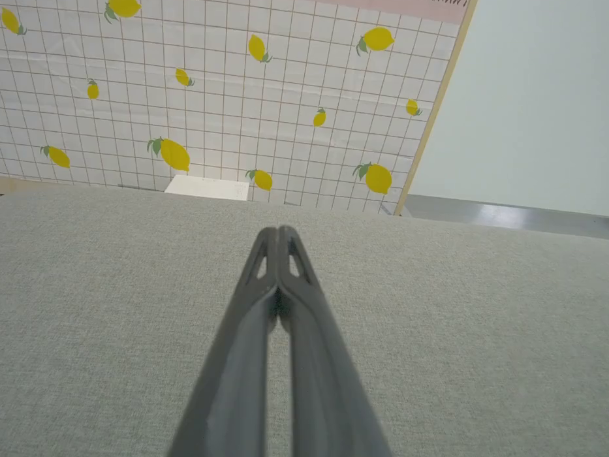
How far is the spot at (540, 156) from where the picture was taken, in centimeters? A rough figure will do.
118
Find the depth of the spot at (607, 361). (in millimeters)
288
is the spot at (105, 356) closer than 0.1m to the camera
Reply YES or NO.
NO
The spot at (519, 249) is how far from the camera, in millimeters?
434
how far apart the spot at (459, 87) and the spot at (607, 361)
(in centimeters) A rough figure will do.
94
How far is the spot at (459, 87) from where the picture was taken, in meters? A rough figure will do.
1.01
